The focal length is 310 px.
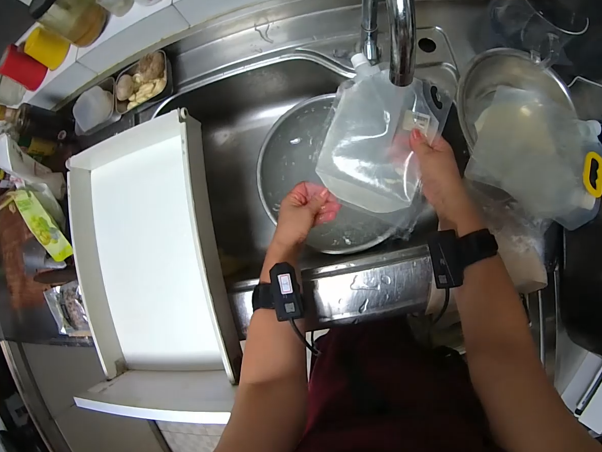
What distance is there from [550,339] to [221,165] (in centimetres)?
84.1

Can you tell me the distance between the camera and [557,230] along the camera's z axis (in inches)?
16.53

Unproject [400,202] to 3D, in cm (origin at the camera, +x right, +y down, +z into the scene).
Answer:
(15.1, -3.6, 45.9)

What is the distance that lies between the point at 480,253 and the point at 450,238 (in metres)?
0.048

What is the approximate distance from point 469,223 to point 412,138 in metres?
0.147

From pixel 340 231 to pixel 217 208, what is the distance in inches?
12.74

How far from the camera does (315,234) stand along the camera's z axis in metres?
0.599

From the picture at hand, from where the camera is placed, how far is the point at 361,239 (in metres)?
0.579

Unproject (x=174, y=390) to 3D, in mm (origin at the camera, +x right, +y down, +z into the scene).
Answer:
(-235, 288, 472)

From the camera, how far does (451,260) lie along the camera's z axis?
332 millimetres

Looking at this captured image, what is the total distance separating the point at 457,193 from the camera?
14.93 inches

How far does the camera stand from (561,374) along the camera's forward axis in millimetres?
418

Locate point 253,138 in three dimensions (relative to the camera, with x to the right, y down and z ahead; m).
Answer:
(-0.116, -0.206, 0.725)

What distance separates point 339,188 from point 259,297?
8.21 inches

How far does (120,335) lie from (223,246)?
1.072 feet

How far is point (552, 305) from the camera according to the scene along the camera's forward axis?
1.455 ft

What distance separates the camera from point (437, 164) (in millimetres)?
386

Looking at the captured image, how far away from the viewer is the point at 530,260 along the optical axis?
430mm
